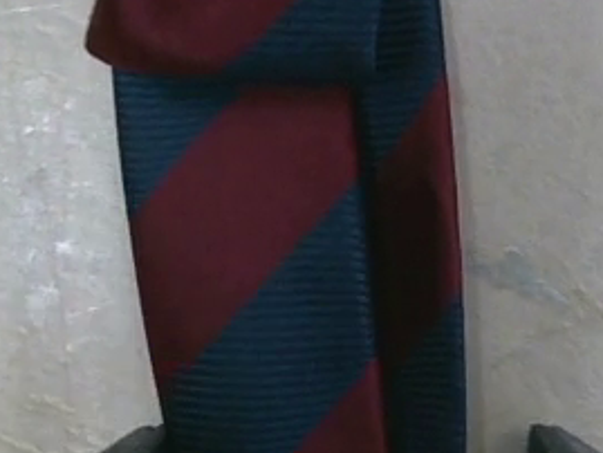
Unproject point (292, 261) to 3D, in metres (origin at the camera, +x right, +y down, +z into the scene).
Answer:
(-0.001, 0.005, 0.137)

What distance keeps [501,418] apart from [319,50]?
6.6cm

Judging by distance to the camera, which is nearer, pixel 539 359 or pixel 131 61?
pixel 131 61

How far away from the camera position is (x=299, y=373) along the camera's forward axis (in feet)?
0.456

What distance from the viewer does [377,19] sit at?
126 millimetres

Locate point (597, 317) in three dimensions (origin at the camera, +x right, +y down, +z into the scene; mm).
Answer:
(46, 14, 150)

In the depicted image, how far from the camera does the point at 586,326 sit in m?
0.150

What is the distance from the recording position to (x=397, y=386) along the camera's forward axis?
14.6cm

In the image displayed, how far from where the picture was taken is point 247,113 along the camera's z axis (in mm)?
135

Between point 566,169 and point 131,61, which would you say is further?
point 566,169

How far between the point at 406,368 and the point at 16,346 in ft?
0.209

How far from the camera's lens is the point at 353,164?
0.445ft

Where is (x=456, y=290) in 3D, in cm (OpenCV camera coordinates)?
(2.4, 1.0, 14.7)

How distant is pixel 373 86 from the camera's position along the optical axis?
0.464ft

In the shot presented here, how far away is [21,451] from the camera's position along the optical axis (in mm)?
163

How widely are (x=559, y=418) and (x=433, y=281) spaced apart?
31 millimetres

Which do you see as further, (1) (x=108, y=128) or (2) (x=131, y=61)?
(1) (x=108, y=128)

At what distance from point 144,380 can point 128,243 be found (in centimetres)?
2.2

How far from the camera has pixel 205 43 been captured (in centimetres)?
12.4

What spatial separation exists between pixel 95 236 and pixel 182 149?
2.9 cm

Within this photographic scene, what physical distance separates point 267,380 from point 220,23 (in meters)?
0.050
